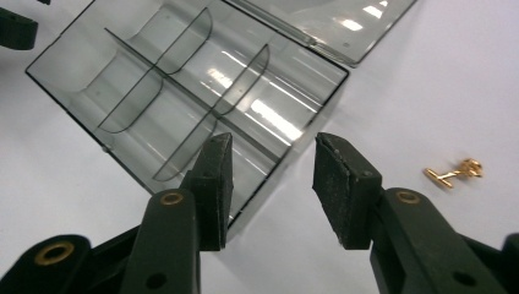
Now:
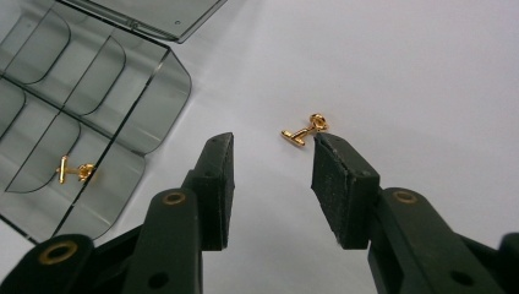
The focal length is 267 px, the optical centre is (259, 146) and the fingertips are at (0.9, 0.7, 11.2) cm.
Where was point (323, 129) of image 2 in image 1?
[477, 175]
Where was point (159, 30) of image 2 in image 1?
[337, 51]
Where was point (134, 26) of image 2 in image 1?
[311, 44]
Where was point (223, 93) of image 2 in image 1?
[364, 118]
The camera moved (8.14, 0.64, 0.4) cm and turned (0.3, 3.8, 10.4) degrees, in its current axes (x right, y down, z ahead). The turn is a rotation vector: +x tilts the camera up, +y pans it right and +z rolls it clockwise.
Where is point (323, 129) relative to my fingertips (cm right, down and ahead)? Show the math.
Match in image 1: (477, 175)
Lens distortion: small
With the camera's turn undone = (477, 175) rotated by (-0.3, -3.8, -10.4) degrees = (451, 139)
Parallax in x = 451 - 323 = 128 px
Pixels from centre = 451 - 259 = 192 px
Depth = (focal length · move right - pixels from centre · move ahead) / parallax = (267 · 8.14 - 192 · 0.4) / 128 = (2173.38 - 76.8) / 128 = 2096.58 / 128 = 16.4 cm
Right of the camera = (x - centre x) · depth / focal length = (323 - 259) · 16.4 / 267 = 3.9 cm
Down from the camera = (y - centre y) · depth / focal length = (129 - 146) · 16.4 / 267 = -1.0 cm
Offset = (right, down, depth) - fingertips = (3.9, -1.0, 16.4) - (0.9, 0.7, 11.2) = (3.0, -1.7, 5.2) cm
Would the fingertips close on that exact spot? no
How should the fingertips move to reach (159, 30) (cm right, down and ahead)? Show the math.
Match in image 1: (337, 51)
Lens distortion: small
With the camera's turn undone = (337, 51) rotated by (-0.3, -3.8, -10.4) degrees = (300, 43)
Parallax in x = 300 - 159 = 141 px
Pixels from centre = 300 - 259 = 41 px
Depth = (focal length · move right - pixels from centre · move ahead) / parallax = (267 · 8.14 - 41 · 0.4) / 141 = (2173.38 - 16.4) / 141 = 2156.98 / 141 = 15.3 cm
Right of the camera = (x - centre x) · depth / focal length = (159 - 259) · 15.3 / 267 = -5.7 cm
Down from the camera = (y - centre y) · depth / focal length = (30 - 146) · 15.3 / 267 = -6.6 cm
Offset = (right, down, depth) - fingertips = (-5.7, -6.6, 15.3) - (0.9, 0.7, 11.2) = (-6.6, -7.3, 4.1) cm
Would the fingertips close on that exact spot? no
